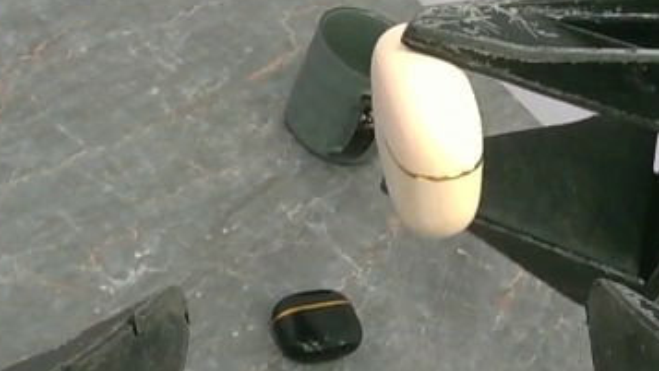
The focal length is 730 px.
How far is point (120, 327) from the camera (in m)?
0.12
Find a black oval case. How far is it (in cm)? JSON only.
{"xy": [316, 323], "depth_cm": 42.3}
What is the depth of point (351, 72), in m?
0.49
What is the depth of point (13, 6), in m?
0.52
